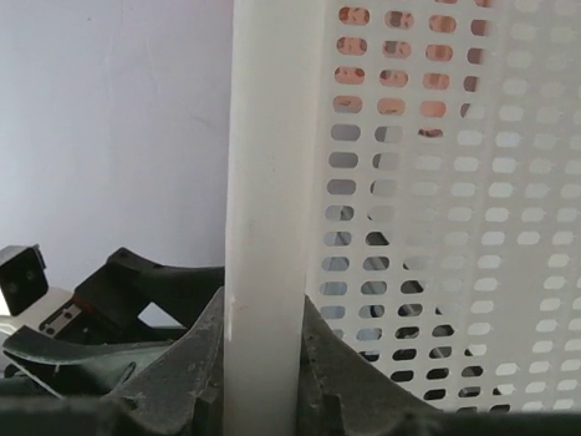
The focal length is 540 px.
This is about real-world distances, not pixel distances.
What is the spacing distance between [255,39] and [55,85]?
0.62 m

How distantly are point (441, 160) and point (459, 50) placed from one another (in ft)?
0.13

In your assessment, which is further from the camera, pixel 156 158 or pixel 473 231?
pixel 156 158

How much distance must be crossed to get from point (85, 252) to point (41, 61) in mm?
253

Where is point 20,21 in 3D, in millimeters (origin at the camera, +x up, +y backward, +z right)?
(217, -587, -300)

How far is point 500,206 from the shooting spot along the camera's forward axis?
0.22 meters

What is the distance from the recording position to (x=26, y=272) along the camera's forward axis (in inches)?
15.30

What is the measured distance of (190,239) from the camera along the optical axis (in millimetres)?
757

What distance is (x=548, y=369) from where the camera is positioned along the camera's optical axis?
0.794 feet

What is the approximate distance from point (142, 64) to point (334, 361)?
612 millimetres

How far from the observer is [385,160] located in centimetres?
20.5

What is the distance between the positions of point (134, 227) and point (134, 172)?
0.08 m

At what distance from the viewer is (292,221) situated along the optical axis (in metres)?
0.09

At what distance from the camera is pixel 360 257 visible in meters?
0.21

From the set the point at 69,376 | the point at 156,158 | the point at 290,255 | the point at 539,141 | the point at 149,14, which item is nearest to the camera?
the point at 290,255

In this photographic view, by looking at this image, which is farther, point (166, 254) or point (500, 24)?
point (166, 254)

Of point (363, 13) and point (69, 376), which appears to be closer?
point (363, 13)

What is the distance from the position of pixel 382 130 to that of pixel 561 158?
0.08m

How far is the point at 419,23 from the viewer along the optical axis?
19.6 centimetres

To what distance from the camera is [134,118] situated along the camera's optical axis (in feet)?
2.18

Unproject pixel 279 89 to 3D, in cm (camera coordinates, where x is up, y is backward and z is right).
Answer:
(2.1, -9.0, -0.2)

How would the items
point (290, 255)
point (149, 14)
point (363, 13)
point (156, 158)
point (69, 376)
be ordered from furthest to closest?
point (156, 158), point (149, 14), point (69, 376), point (363, 13), point (290, 255)

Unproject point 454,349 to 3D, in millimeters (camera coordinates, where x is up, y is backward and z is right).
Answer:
(-56, -229, 70)
